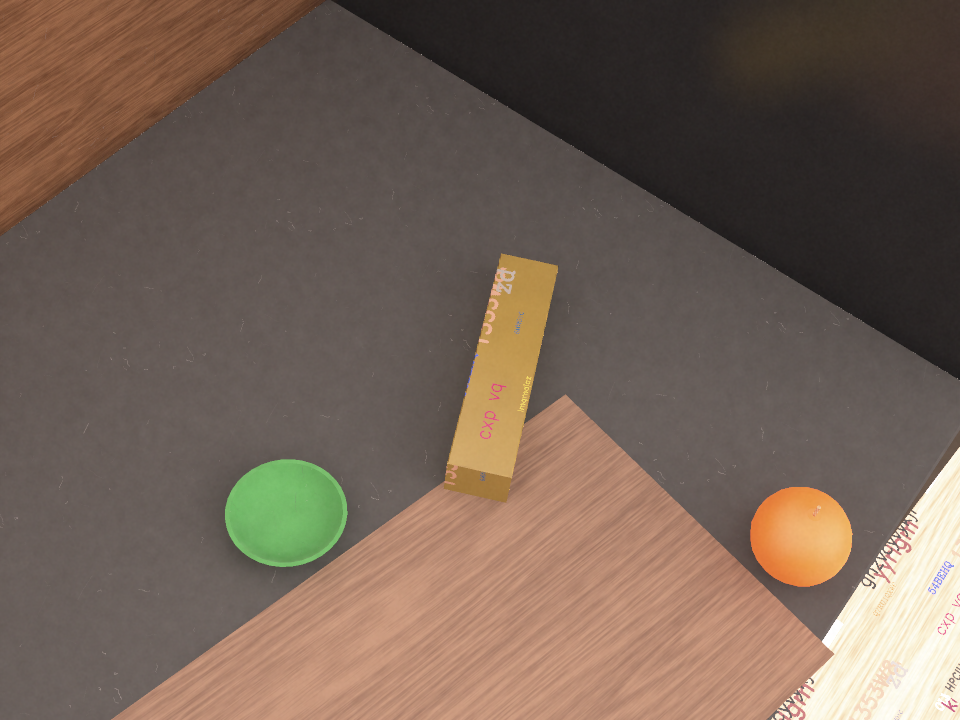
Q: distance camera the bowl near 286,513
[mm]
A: 882 mm.
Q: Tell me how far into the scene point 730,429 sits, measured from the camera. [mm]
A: 958 mm.
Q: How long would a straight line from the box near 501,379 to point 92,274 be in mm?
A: 328 mm.
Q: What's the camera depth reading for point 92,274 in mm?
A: 988 mm.
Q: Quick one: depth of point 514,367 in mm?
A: 928 mm.
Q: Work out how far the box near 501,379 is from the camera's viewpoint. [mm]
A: 921 mm.
